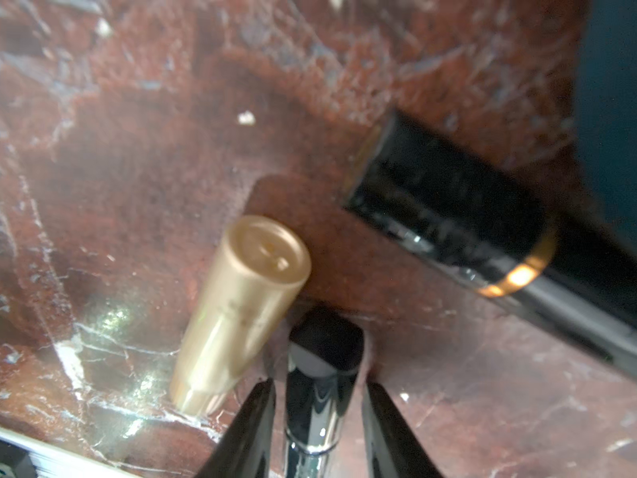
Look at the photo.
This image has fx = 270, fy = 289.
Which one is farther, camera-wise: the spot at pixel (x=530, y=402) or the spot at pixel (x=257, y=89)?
The spot at pixel (x=530, y=402).

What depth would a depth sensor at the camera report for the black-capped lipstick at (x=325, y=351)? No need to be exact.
7 cm.

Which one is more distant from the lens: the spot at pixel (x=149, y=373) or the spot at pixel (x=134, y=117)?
The spot at pixel (x=149, y=373).

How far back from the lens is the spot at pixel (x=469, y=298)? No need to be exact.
7 cm.

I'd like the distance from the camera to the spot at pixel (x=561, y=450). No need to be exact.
10 cm.

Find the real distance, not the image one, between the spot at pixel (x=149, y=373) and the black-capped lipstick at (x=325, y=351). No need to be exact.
9 cm.

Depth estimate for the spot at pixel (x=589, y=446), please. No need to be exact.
10 cm.

